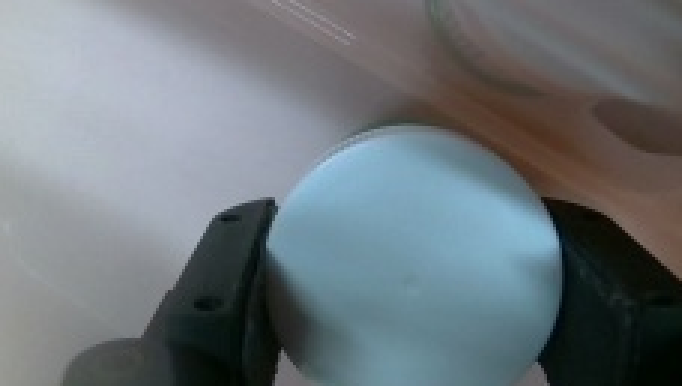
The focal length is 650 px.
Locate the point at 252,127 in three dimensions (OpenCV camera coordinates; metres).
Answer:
(-0.020, -0.015, 0.151)

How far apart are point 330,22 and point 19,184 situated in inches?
3.34

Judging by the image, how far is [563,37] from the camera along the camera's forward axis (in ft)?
0.46

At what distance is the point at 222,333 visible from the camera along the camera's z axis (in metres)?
0.07

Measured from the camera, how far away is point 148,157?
0.507 ft

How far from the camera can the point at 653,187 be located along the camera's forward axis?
0.14m

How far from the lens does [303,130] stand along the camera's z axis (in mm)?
150

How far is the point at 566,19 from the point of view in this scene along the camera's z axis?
0.456 feet

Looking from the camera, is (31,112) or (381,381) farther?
(31,112)

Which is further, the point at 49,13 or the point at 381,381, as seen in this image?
the point at 49,13

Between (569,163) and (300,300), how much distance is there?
0.09 metres

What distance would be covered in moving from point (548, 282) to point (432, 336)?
1.6 centimetres

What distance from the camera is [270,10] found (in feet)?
0.48

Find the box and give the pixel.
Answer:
(13,154)

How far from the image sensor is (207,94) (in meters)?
0.15

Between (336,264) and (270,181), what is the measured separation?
78mm

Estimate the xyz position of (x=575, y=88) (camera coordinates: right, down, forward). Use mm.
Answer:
(51, -23, 142)
